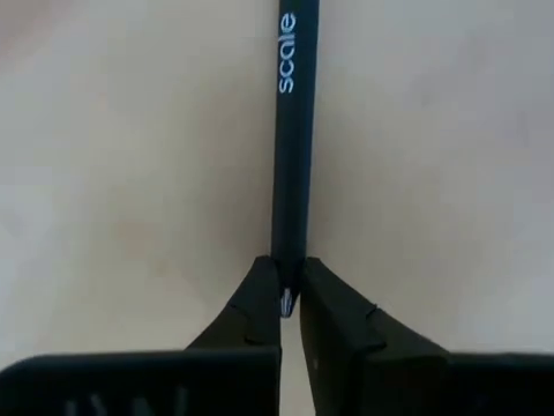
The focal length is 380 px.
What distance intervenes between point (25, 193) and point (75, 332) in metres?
0.04

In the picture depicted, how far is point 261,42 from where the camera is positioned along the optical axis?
9.8cm

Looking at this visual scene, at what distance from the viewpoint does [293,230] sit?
10.2 cm

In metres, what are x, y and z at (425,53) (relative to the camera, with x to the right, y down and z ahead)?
(0.040, -0.042, 0.103)

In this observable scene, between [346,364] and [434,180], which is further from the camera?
[434,180]

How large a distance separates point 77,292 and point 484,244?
124mm

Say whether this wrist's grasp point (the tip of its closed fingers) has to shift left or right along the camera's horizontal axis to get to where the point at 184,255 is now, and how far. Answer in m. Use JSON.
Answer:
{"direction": "left", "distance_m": 0.032}

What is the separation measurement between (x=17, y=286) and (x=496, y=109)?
0.15 metres

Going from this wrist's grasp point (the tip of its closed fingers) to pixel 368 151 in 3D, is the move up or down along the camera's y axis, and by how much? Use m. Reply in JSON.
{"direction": "up", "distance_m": 0.036}

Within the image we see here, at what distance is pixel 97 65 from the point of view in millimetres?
95

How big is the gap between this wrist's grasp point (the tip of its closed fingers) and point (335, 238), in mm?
17

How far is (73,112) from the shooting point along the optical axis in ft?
0.32

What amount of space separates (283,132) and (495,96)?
0.06 metres

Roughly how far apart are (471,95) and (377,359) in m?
0.09

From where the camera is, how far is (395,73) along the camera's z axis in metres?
0.10

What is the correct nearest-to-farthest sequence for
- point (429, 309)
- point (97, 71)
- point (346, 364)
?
point (346, 364), point (97, 71), point (429, 309)

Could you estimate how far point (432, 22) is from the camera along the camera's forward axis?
0.332ft

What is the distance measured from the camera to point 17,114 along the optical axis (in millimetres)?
96

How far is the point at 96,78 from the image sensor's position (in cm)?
9.6

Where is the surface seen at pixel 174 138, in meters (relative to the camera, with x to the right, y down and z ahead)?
(-0.028, -0.019, 0.101)

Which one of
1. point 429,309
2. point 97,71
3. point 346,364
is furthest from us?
point 429,309

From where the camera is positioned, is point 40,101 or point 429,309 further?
point 429,309

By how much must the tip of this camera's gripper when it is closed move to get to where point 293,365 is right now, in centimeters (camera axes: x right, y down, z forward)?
(0.1, 3.1, 1.1)

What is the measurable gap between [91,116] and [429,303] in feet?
0.38

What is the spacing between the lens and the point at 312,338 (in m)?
0.08

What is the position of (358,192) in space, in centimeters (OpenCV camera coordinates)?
(2.3, -0.4, 11.0)
